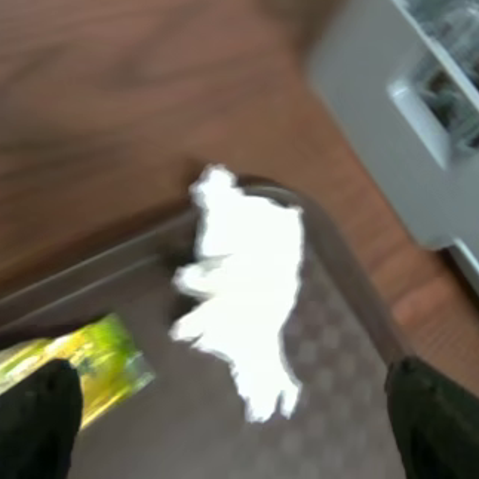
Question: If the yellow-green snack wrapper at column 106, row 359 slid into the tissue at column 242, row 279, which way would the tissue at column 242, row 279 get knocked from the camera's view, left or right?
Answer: right

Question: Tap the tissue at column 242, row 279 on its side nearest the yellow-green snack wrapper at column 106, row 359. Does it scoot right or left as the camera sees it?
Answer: right

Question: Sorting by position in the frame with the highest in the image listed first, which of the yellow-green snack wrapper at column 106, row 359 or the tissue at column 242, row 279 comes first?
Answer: the tissue

